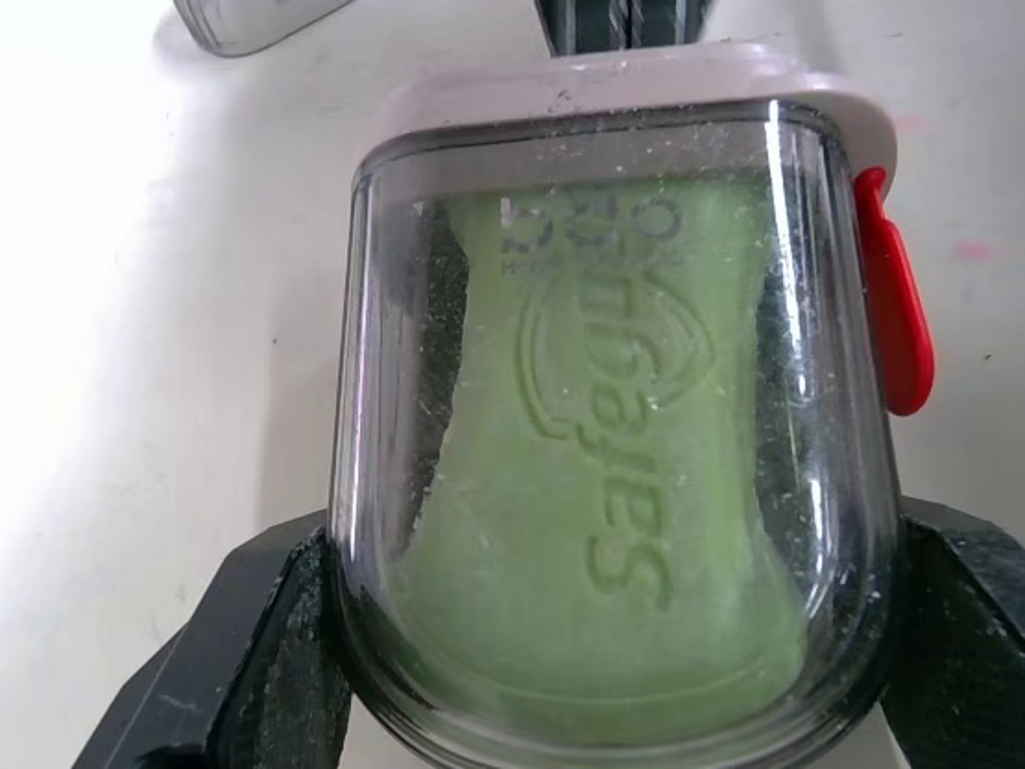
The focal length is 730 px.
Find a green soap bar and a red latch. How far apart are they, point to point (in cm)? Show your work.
Green soap bar: pixel (602, 501), depth ~ 7.4 cm
Red latch: pixel (889, 315), depth ~ 9.0 cm
Difference across the image ~ 4.3 cm
Depth difference = 9.0 - 7.4 = 1.6 cm
Total distance = sqrt(difference across the image**2 + depth difference**2) = sqrt(4.3**2 + 1.6**2) = 4.6 cm
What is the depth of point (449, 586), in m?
0.07
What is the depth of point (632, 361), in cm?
7.8
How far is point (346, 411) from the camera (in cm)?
8.7
